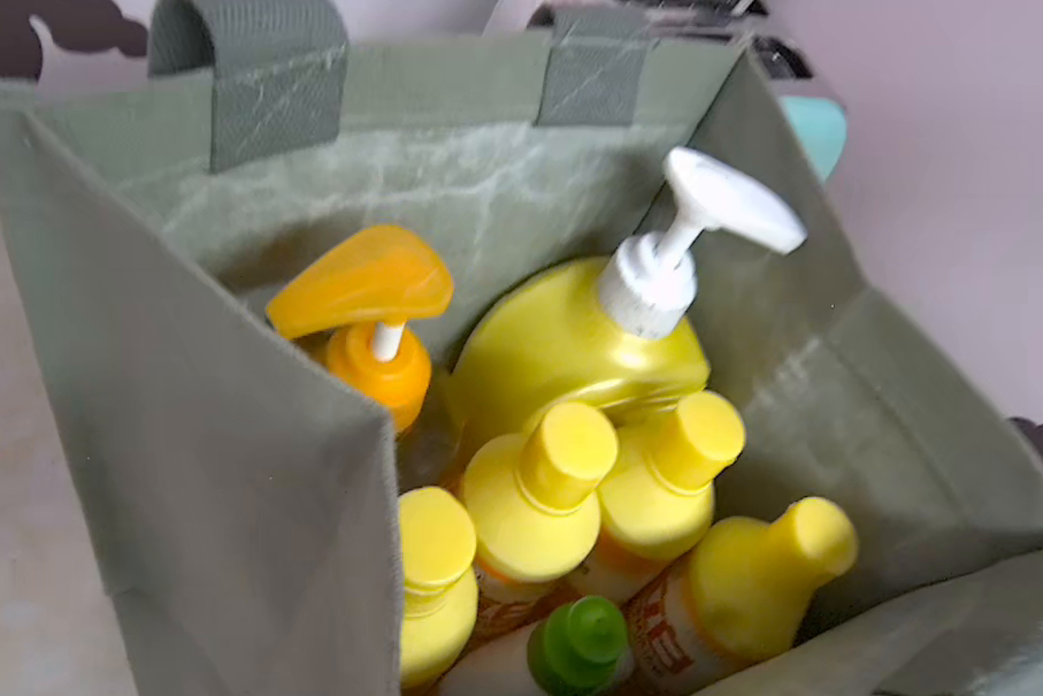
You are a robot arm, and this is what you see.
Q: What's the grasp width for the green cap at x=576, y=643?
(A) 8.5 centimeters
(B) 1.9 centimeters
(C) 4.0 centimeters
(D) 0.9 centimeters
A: C
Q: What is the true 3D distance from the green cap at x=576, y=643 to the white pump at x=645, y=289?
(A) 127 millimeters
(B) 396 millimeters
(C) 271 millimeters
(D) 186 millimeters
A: A
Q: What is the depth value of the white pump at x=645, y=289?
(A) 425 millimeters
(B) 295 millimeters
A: B
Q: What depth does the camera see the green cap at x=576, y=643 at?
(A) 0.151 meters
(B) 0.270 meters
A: B
